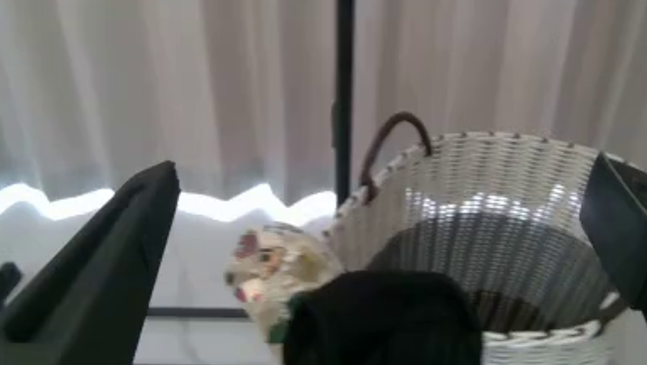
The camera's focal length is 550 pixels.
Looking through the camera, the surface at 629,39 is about 4.2 ft away.
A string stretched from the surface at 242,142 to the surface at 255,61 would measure 0.7 ft.
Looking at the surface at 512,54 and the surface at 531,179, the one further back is the surface at 512,54.
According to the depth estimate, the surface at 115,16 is 4.2 ft from the camera.
